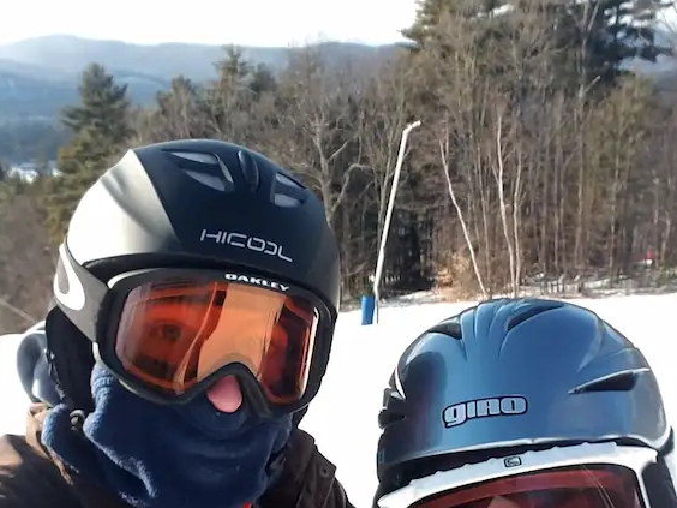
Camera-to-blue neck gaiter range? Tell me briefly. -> Estimated at 739 mm.
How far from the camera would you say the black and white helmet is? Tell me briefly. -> About 784 mm from the camera.
